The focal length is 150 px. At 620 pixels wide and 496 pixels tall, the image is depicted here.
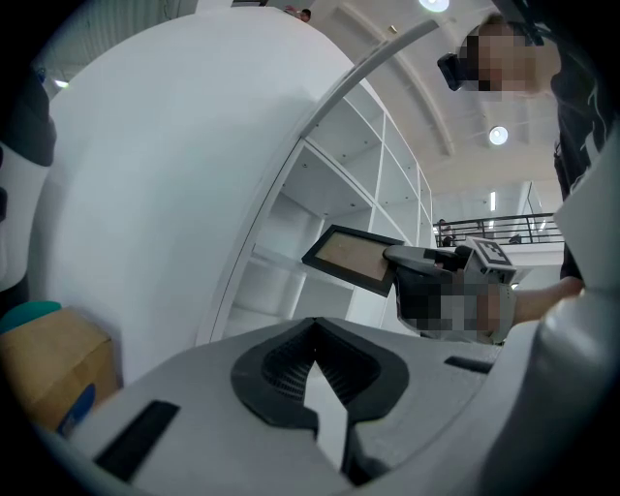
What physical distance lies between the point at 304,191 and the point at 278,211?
0.402ft

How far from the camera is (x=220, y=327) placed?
0.182 metres

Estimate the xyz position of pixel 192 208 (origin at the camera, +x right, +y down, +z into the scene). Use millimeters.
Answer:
(-343, -113, 351)

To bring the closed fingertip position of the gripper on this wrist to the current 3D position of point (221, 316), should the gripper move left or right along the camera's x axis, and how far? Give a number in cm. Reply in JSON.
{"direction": "left", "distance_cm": 14.0}

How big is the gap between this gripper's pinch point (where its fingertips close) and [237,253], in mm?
157

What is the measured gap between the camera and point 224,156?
15.56 inches

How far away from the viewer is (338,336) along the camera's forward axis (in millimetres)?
79

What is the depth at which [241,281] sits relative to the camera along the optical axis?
16.75 inches

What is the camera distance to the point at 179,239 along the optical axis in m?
0.332

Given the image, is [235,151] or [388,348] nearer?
[388,348]

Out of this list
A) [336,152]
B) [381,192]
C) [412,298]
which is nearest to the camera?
[412,298]

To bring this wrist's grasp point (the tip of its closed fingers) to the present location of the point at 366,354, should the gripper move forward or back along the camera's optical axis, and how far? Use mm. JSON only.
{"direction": "back", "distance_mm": 50}

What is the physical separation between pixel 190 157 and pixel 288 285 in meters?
0.542

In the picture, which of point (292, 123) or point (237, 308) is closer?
point (237, 308)

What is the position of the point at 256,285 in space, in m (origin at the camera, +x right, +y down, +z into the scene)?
(-0.176, 0.123, 0.451)

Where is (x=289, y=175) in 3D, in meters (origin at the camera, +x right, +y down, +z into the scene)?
(-0.061, -0.204, 0.389)

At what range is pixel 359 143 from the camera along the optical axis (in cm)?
53.3

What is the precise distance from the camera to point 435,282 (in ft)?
0.533

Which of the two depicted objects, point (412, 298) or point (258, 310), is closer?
point (412, 298)

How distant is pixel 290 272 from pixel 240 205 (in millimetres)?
283

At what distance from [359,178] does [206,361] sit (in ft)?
1.976

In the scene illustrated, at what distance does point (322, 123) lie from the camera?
495mm

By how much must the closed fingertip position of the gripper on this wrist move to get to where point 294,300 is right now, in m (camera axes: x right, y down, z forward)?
(-0.069, 0.146, 0.414)

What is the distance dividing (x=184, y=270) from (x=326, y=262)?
1.296ft

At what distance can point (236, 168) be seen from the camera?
1.375 ft

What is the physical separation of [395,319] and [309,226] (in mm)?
796

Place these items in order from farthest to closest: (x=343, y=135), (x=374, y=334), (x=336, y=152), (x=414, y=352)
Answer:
(x=336, y=152) → (x=343, y=135) → (x=374, y=334) → (x=414, y=352)
